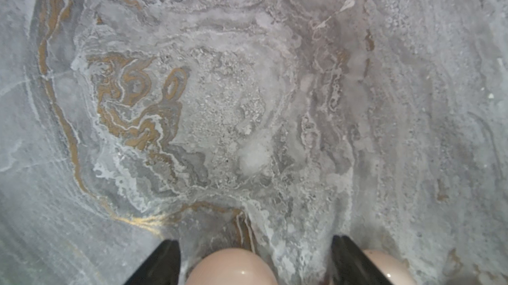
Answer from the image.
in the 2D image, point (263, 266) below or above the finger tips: below
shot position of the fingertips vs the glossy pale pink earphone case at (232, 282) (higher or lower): higher
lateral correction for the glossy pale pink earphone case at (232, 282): 1.1 centimeters left
